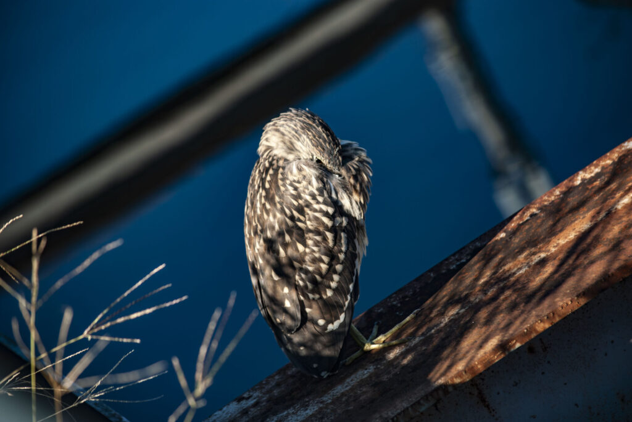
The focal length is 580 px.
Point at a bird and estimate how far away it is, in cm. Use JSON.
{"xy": [308, 239], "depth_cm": 77.2}
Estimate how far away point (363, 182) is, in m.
0.868
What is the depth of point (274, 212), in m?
0.782
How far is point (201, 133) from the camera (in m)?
1.107
